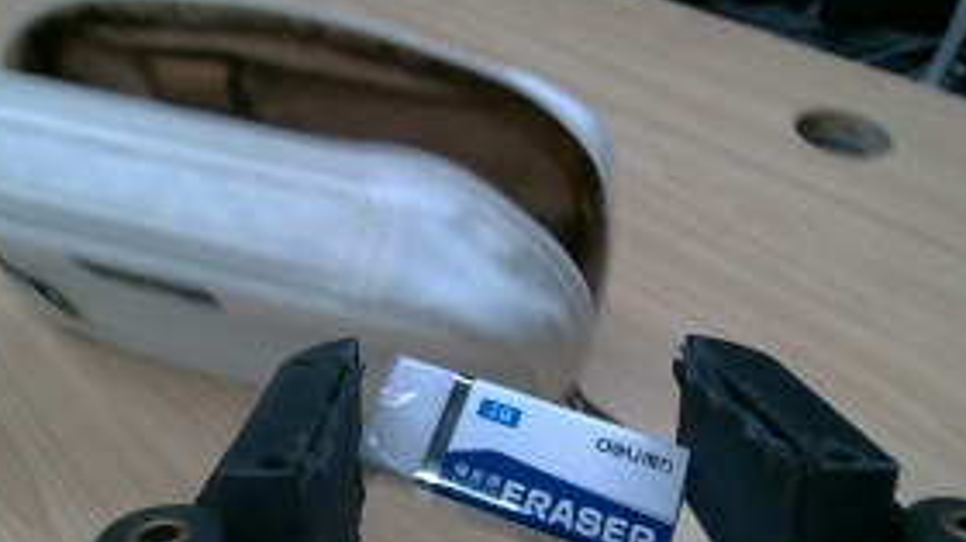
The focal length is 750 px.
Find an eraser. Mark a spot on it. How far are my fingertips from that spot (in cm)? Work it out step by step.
Where the fingertips would meet: pixel (519, 399), depth: about 11.2 cm
Eraser: pixel (550, 474), depth: about 8.3 cm
Ahead = object depth - fingertip depth = 8.3 - 11.2 = -2.9 cm
Right of the fingertips: about 0.1 cm
Down from the fingertips: about 0.6 cm
Total distance = sqrt(ahead^2 + right^2 + down^2) = sqrt((-2.9)^2 + 0.1^2 + 0.6^2) = 3.0 cm
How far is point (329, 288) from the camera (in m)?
0.17
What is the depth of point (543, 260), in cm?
17.8
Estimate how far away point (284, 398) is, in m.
0.08
